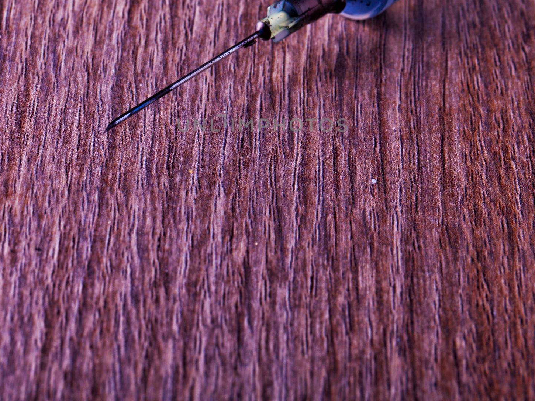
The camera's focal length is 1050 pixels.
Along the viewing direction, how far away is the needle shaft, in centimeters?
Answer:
16.8 centimetres.
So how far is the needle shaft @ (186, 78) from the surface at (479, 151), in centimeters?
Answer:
Roughly 5.0 centimetres in a straight line.
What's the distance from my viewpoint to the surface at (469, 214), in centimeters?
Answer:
Roughly 16.8 centimetres.
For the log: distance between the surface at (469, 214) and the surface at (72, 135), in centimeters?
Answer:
Best guess: 6.5 centimetres.
